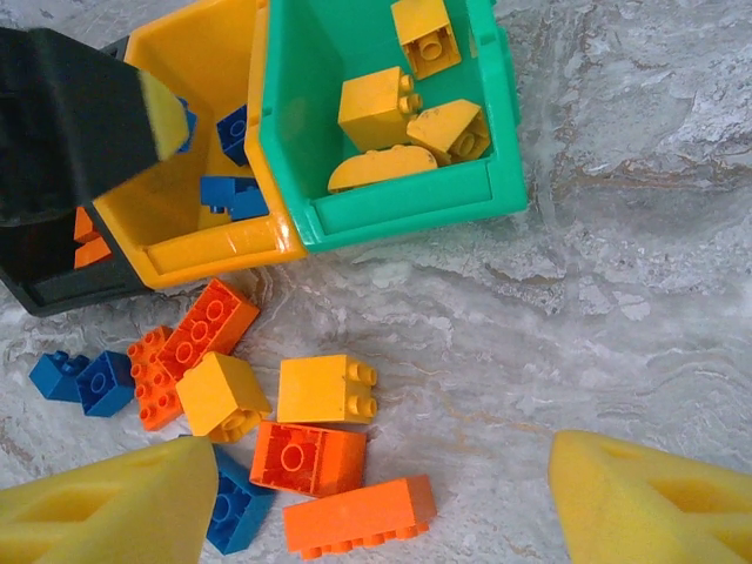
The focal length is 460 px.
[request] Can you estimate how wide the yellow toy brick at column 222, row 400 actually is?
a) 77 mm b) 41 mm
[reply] b
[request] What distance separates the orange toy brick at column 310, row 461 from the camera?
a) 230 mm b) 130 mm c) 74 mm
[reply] a
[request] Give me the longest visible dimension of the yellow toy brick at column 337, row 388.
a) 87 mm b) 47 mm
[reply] b
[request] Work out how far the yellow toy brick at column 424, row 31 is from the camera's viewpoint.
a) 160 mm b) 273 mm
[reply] b
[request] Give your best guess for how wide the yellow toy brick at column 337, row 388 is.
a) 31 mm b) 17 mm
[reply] a
